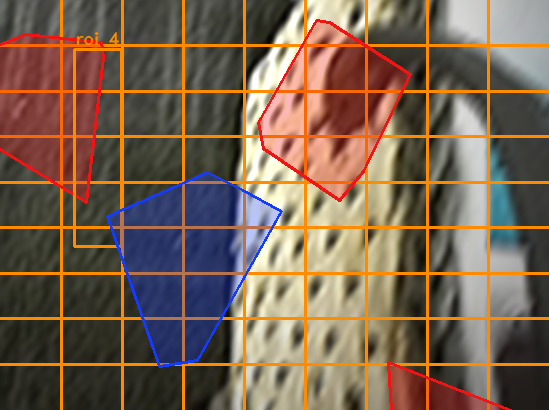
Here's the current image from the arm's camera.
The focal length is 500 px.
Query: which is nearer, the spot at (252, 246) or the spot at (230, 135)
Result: the spot at (252, 246)
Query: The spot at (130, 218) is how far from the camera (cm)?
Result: around 26cm
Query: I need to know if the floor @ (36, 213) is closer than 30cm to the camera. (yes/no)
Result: yes
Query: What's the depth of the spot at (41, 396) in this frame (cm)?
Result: around 23cm
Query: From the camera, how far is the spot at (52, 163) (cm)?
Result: around 25cm
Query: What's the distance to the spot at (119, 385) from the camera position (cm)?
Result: around 24cm
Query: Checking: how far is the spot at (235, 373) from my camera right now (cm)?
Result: around 25cm
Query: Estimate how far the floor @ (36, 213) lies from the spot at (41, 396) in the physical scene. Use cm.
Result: around 9cm
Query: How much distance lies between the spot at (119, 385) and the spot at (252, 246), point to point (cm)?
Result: around 9cm
